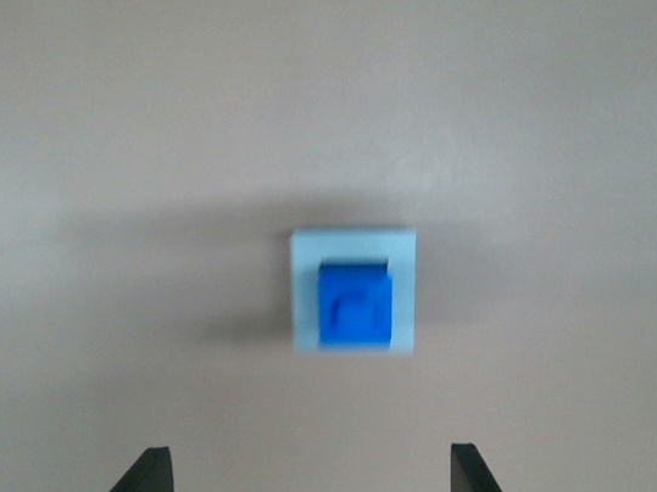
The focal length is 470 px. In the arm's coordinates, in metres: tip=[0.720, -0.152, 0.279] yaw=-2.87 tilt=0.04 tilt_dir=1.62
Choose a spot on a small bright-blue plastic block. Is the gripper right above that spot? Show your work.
Small bright-blue plastic block: pixel (355, 291)
Going straight down, the gripper lands at: (334, 319)
Gap right in the image: about 0.015 m
Gap up in the image: about 0.018 m
Image right, in the arm's axes = (cos(yaw), sin(yaw)) = (cos(-2.87), sin(-2.87)) = (-0.963, -0.268)
Image up, in the arm's axes = (-sin(yaw), cos(yaw)) = (0.268, -0.963)
Move = gap right * image right + gap up * image up = 0.015 * (-0.963, -0.268) + 0.018 * (0.268, -0.963) = (-0.010, -0.021) m
Target = tip + move = (0.720, -0.152) + (-0.010, -0.021) = (0.710, -0.173) m
Length of the move = sqrt((-0.010)^2 + (-0.021)^2) = 0.023 m
Lined up (within 0.02 m)? 0.023 >= 0.02, so no
